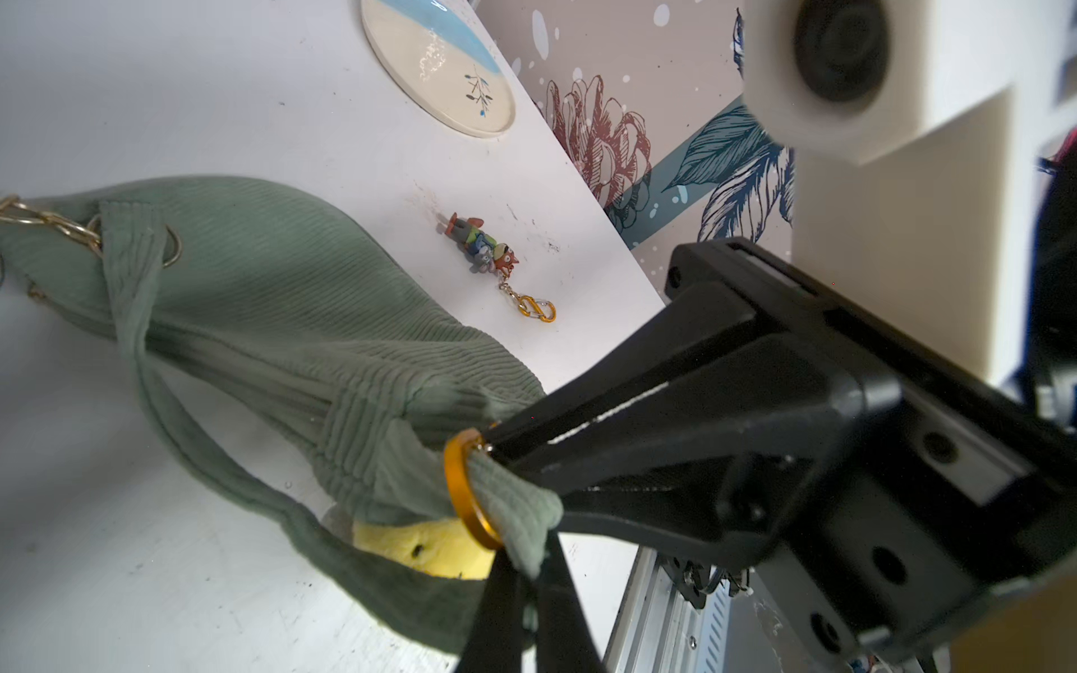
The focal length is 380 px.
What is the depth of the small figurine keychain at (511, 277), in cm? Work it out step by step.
Real size ≈ 14.9 cm
Edges: (452, 216), (553, 320)
Size in pixels = √((553 - 452)² + (320 - 216)²) = 145 px
Distance from the camera = focal length · real size / size in pixels = 380 · 14.9 / 145 = 39.0 cm
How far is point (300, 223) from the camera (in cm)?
26.0
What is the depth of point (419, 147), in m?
0.394
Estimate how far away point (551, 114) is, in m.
0.682
